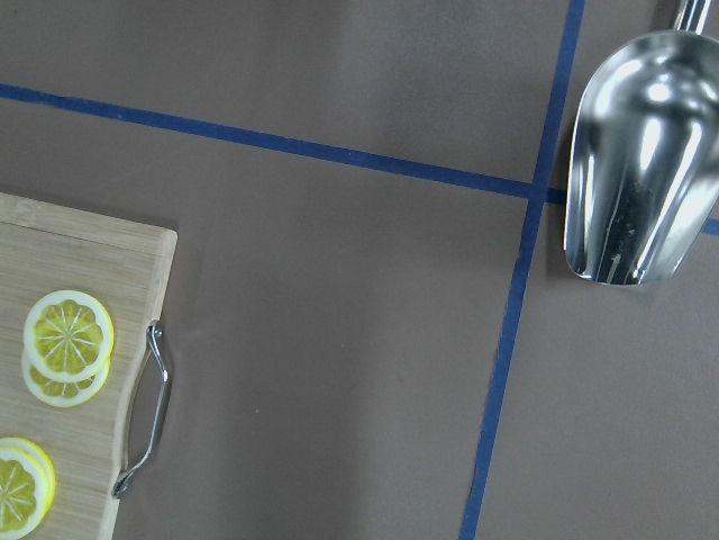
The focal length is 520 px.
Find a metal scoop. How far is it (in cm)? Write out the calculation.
Pixel: (643, 191)
Opposite edges: (641, 37), (641, 282)
Apparent size = 282 - 37 = 245 px
True size: about 14.3 cm
Depth = focal length * true size / apparent size = 520 * 14.3 / 245 = 30.4 cm
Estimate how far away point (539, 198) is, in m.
0.341
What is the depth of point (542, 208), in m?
0.341
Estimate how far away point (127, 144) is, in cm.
35.9
